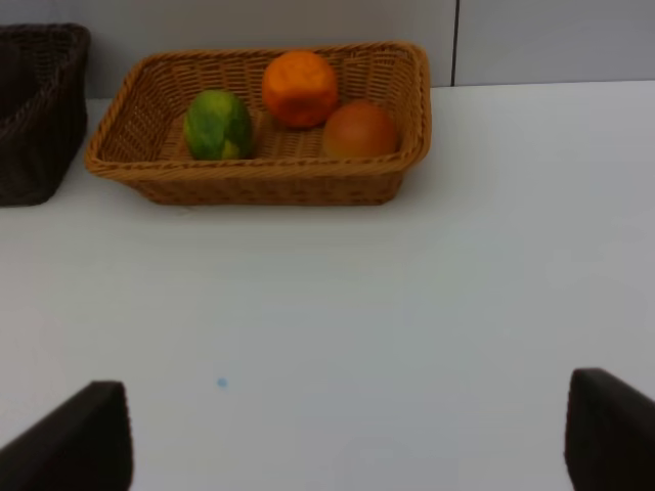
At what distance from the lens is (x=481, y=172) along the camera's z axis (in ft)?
1.840

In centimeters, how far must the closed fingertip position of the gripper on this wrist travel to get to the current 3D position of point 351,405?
30.4

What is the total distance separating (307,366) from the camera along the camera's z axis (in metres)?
0.437

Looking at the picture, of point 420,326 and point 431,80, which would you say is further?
point 431,80

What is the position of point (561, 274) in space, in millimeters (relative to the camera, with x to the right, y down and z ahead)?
(179, 18, 476)

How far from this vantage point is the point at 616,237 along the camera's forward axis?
19.54 inches

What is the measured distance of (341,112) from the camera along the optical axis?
55.0cm

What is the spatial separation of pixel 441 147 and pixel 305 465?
33.0 cm

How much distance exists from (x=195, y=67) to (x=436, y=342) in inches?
14.30

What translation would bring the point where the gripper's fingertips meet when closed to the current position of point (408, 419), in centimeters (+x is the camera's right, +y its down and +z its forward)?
(4.9, 8.0, 28.5)

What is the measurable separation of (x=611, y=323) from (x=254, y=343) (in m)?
0.256

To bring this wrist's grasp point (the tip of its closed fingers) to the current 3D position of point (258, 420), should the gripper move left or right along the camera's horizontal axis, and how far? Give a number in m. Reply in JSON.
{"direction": "left", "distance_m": 0.050}

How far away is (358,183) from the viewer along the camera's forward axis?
1.670ft

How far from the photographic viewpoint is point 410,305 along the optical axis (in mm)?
467

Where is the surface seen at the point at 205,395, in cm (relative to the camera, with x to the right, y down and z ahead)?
(-8.4, 10.0, 42.8)

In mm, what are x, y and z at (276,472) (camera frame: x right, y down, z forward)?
(-31, 138, 388)

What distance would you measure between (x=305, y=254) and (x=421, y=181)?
0.131 metres

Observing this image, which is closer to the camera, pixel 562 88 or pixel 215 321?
pixel 215 321

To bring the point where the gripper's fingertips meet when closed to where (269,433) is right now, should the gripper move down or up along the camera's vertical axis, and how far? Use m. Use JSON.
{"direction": "down", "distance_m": 0.089}

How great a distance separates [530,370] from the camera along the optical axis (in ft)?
1.385

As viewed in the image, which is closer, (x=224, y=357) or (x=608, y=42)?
(x=224, y=357)

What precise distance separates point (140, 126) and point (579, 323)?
42.0cm

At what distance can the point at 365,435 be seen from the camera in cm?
40.0

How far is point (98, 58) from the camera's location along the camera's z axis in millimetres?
642

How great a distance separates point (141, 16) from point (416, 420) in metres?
0.457
